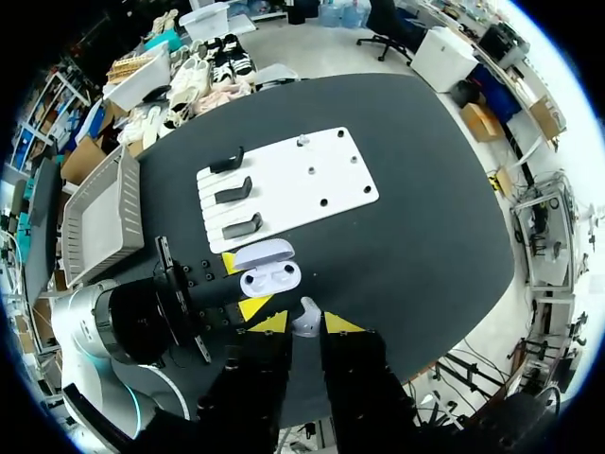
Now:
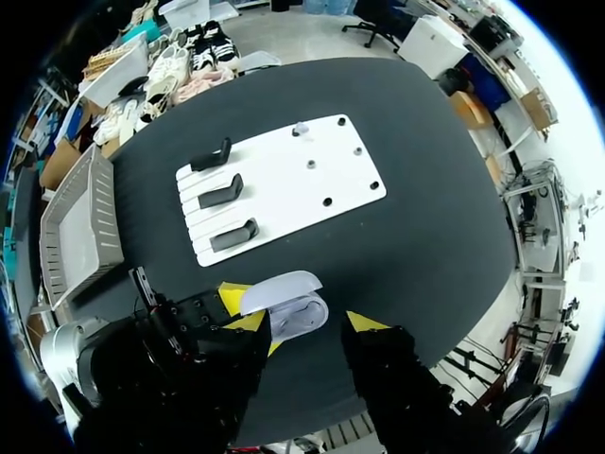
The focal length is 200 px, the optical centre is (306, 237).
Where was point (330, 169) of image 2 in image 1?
[328, 175]
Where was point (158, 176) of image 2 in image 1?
[180, 176]
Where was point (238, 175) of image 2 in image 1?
[248, 177]
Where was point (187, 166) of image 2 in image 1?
[207, 169]
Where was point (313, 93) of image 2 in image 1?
[318, 108]
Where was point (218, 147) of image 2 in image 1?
[233, 154]
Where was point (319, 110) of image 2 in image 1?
[323, 123]
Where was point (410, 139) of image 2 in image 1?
[406, 149]
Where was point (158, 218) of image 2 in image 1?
[178, 210]
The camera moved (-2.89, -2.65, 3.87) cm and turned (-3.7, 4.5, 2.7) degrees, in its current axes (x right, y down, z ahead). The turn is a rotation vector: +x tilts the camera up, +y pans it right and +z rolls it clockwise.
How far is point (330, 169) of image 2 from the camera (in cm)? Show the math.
In image 1: (328, 175)
Lens distortion: small
Corrected for the turn = (328, 175) rotated by (3.7, -4.5, -2.7) degrees = (309, 160)
Parallax in x = 309 - 330 = -21 px
Pixels from centre = 309 - 306 = 3 px
Depth = (focal length · move right - pixels from centre · move ahead) / parallax = (200 · (-2.89) - 3 · 3.87) / (-21) = (-578 - 11.61) / (-21) = -589.61 / (-21) = 28.1 cm
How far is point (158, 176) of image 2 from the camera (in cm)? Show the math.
In image 1: (180, 176)
Lens distortion: too large to triangulate
Depth ≈ 25.9 cm
